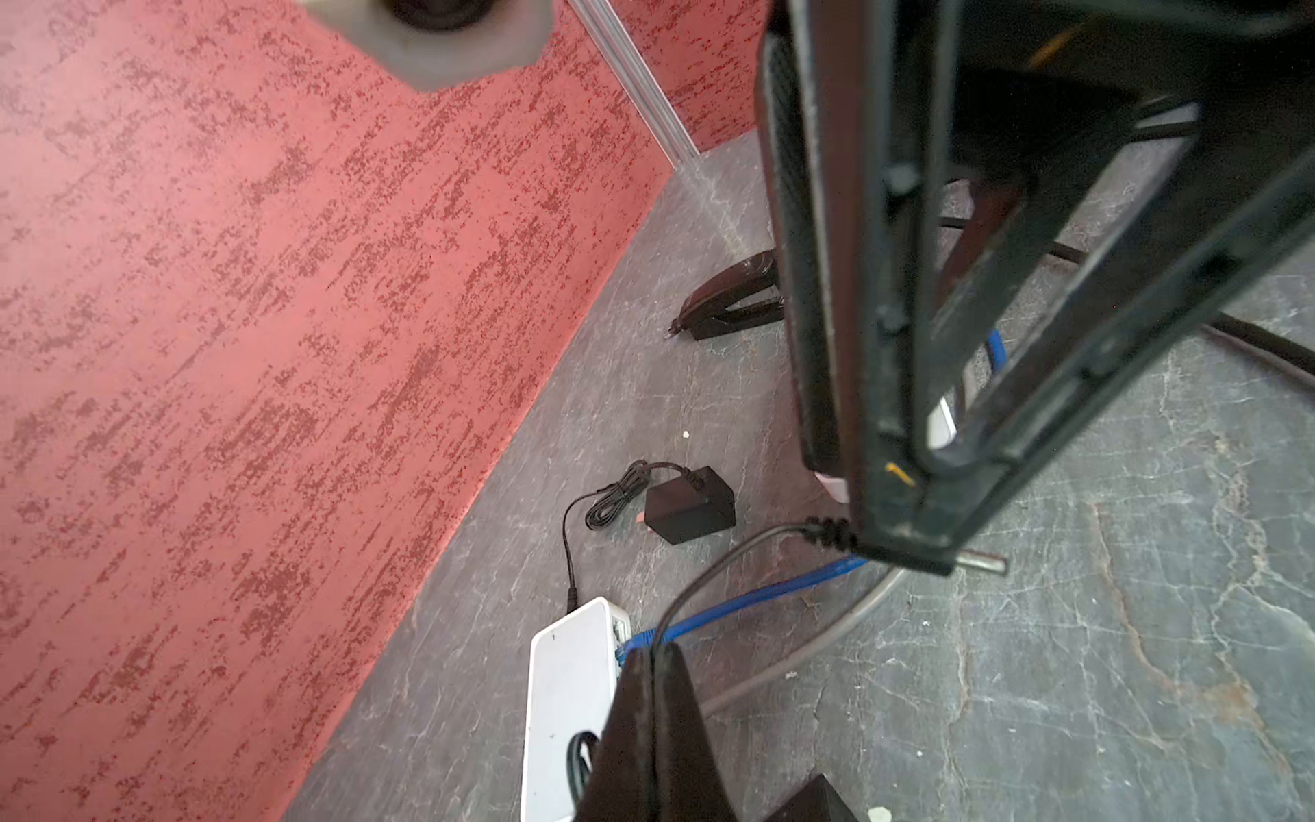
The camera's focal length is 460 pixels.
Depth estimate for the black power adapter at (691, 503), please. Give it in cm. 28.3 cm
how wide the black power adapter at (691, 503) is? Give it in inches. 1.5 in
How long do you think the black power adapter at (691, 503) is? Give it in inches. 2.3 in
